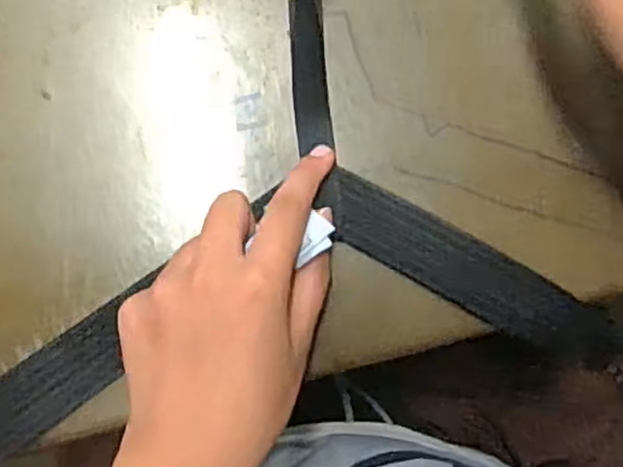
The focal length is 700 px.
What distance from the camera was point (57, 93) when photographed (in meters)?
0.321

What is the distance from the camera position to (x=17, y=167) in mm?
323

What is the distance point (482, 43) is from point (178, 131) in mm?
157

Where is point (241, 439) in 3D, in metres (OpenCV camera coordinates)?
(-0.027, 0.078, 0.277)

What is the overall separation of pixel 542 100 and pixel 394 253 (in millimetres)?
108

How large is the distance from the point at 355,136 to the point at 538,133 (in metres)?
0.091

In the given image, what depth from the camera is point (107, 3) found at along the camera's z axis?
0.324m

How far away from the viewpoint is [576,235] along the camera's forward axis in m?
0.343

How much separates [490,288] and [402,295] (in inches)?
1.64

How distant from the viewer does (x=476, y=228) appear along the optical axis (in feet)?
1.129

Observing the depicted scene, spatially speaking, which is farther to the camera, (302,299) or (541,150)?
(541,150)

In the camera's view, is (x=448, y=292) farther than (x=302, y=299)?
Yes

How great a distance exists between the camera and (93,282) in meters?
0.327

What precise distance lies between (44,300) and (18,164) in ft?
0.211

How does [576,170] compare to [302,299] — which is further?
[576,170]

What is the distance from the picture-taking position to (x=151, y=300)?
0.283 meters

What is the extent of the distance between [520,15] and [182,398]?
9.53 inches

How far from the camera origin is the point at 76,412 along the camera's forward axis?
0.327 metres

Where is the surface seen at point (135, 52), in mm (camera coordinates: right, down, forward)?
(-84, -87, 325)

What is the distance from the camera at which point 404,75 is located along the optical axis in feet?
1.123

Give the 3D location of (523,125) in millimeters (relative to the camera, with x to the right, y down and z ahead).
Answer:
(105, -55, 344)
